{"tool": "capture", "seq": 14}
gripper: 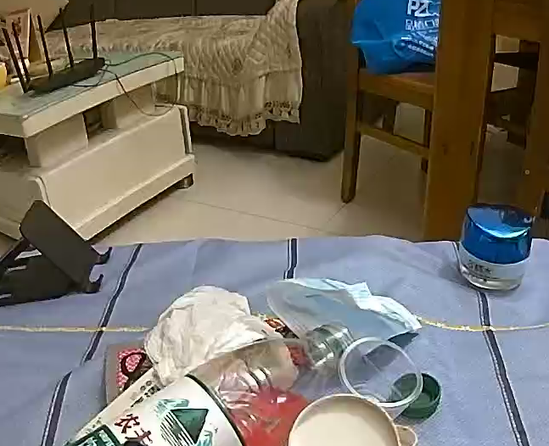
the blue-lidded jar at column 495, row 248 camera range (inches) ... 16.4
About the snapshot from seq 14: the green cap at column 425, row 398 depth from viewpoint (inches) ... 12.8
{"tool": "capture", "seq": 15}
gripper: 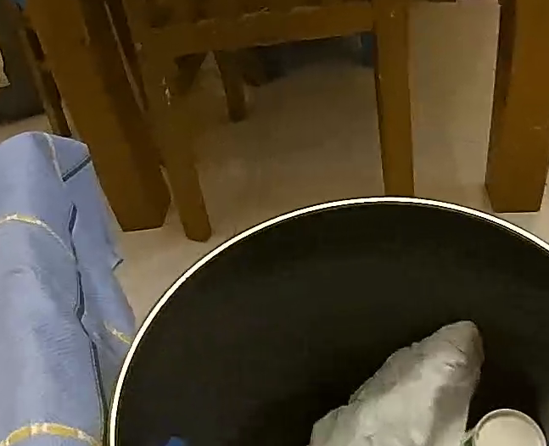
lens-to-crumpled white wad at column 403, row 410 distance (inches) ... 12.5
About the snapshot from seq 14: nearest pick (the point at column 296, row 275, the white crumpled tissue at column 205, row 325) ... white crumpled tissue at column 205, row 325
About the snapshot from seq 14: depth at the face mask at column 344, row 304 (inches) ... 13.5
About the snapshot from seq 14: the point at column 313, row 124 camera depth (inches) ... 70.5
